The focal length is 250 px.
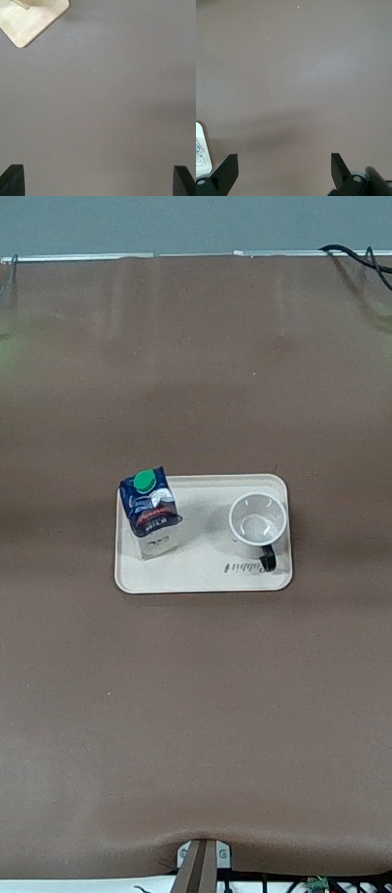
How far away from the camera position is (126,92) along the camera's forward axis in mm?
592

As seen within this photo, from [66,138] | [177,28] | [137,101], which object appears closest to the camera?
[177,28]

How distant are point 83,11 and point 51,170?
39.5 cm

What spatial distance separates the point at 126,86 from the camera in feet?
1.932

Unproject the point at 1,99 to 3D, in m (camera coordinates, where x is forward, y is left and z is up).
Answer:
(0.634, 0.234, -0.002)

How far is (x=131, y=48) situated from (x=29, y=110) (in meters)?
0.290

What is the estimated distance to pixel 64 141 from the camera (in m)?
0.634

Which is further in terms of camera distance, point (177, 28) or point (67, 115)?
point (67, 115)

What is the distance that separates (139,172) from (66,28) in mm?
386

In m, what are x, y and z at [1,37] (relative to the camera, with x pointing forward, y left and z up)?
(0.605, 0.229, 0.143)

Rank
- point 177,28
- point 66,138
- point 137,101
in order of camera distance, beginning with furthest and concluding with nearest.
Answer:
point 66,138 > point 137,101 > point 177,28

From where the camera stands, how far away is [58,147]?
0.639 meters

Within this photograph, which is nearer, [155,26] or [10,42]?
[155,26]

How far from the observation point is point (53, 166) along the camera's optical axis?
2.133ft

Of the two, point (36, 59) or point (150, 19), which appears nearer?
point (150, 19)

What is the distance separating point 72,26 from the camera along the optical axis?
57.8 cm

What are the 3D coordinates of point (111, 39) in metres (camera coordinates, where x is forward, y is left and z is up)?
(0.572, -0.032, 0.134)

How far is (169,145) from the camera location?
1.977 feet

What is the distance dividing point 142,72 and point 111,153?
21.1 centimetres

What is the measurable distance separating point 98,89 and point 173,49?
19.6 centimetres

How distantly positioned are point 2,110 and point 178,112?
0.427m

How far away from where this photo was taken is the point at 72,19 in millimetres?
575

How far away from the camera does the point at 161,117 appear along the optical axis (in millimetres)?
592
